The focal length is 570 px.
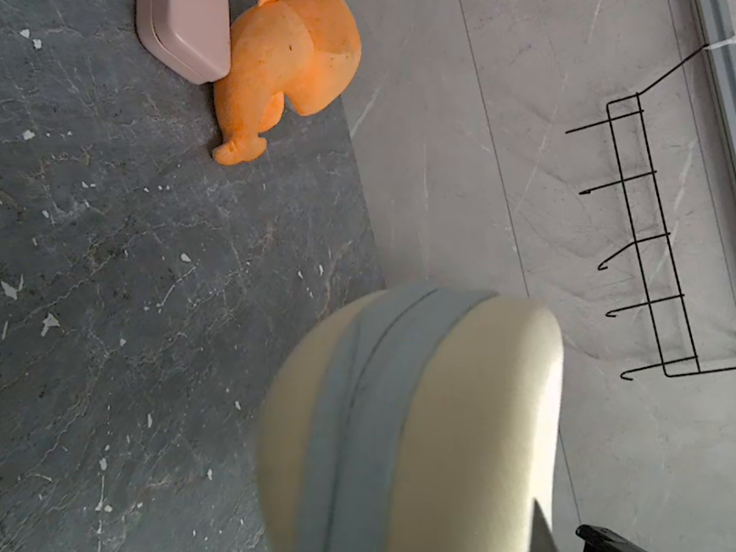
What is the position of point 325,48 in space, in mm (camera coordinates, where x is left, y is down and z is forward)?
(37, -195, 507)

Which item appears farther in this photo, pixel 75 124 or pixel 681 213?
pixel 681 213

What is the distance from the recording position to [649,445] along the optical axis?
29.28 inches

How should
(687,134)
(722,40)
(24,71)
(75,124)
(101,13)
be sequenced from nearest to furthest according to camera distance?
(24,71), (75,124), (101,13), (722,40), (687,134)

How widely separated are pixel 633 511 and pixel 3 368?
759 millimetres

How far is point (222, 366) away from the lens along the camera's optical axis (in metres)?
0.419

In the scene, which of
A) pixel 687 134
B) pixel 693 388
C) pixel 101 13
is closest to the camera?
pixel 101 13

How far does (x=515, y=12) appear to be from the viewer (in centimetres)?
71.3

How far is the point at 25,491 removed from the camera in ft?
0.903

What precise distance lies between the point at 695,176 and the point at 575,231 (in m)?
0.161

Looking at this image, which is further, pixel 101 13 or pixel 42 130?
pixel 101 13

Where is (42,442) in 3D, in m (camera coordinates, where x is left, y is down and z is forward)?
(0.147, 0.070, 0.286)

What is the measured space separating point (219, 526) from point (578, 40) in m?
0.646

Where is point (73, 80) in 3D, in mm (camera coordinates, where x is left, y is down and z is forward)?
(167, -107, 336)

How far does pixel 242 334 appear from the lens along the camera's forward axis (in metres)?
0.448

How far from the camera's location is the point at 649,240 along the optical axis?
0.703 m

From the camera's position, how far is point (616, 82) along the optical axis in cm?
68.6

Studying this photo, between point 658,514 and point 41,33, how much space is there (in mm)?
827

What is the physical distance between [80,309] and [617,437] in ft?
2.235

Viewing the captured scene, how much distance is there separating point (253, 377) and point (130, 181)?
6.46 inches

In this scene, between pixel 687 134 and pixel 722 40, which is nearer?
pixel 722 40

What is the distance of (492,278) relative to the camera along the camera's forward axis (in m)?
0.781

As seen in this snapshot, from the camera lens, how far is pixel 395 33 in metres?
0.772
